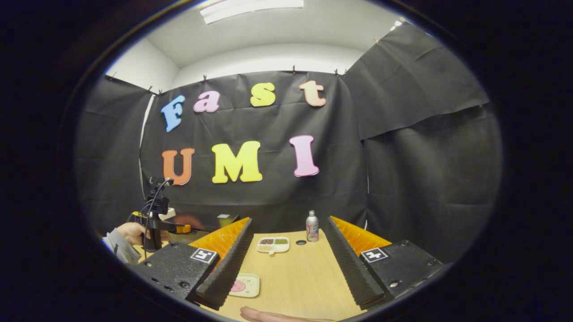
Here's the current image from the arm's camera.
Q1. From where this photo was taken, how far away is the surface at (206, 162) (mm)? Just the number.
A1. 908

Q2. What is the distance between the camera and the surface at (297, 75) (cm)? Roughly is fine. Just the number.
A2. 105

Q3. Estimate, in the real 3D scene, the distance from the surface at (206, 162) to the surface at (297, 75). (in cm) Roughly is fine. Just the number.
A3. 110

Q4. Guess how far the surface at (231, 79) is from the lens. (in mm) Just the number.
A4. 979

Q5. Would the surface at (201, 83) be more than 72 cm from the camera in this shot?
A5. Yes

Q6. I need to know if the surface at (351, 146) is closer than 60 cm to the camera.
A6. No

